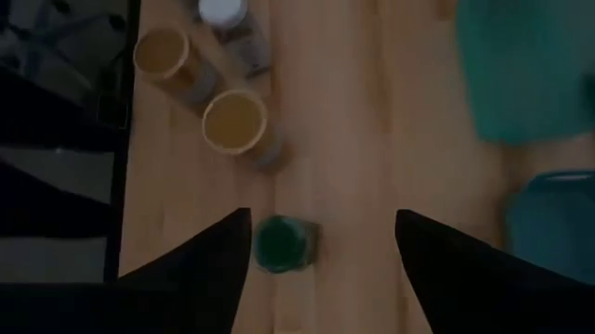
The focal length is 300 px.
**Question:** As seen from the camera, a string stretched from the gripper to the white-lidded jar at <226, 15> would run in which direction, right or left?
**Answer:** left

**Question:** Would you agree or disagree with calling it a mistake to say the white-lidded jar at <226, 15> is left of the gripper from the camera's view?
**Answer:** disagree

